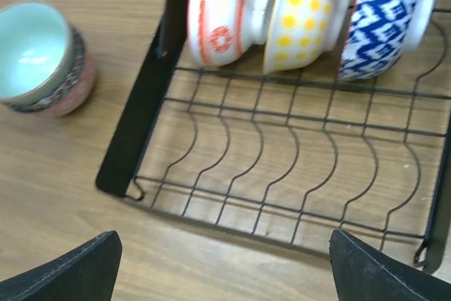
The distance from the fingertips to the dish rack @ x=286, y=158 is 23 cm.
